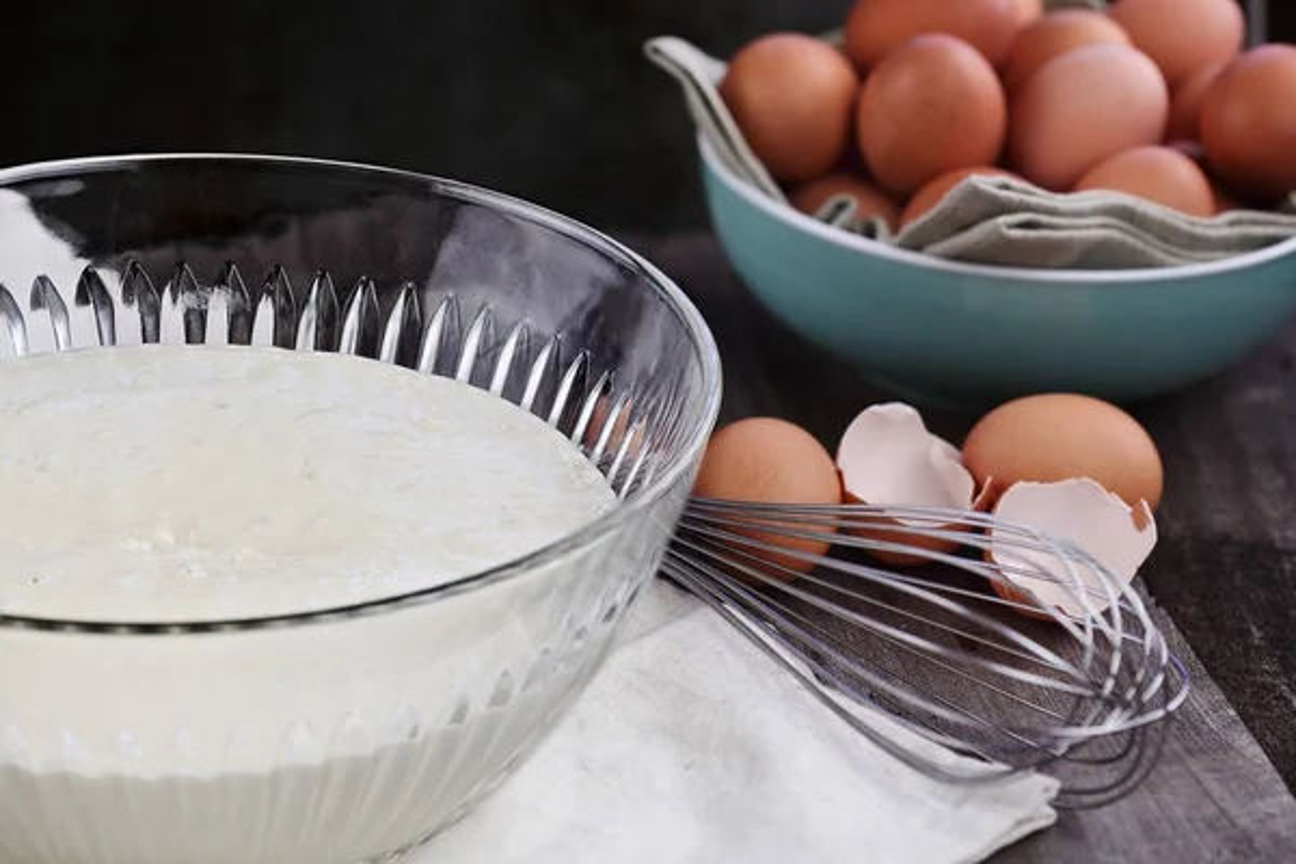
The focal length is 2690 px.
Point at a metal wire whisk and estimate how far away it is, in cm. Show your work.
Position in the image: (949, 638)
Opposite edges: (677, 534), (1165, 720)
Size in pixels = sqrt((1165 - 677)^2 + (720 - 534)^2) = 522 px
Physical size: about 14.0 cm
Distance = focal length * physical size / size in pixels = 2690 * 14.0 / 522 = 72.1 cm
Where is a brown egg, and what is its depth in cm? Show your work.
Position in the image: (1065, 448)
Opposite edges: (968, 435), (1161, 461)
Size in pixels = sqrt((1161 - 968)^2 + (461 - 435)^2) = 195 px
Physical size: about 5.6 cm
Distance = focal length * physical size / size in pixels = 2690 * 5.6 / 195 = 77.3 cm
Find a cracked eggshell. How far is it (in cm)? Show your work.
Position in the image: (1078, 528)
Opposite edges: (986, 558), (1154, 528)
Size in pixels = sqrt((1154 - 986)^2 + (558 - 528)^2) = 171 px
Physical size: about 4.8 cm
Distance = focal length * physical size / size in pixels = 2690 * 4.8 / 171 = 75.5 cm
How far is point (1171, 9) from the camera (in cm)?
91.3
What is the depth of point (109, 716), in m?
0.567
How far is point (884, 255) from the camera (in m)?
0.834
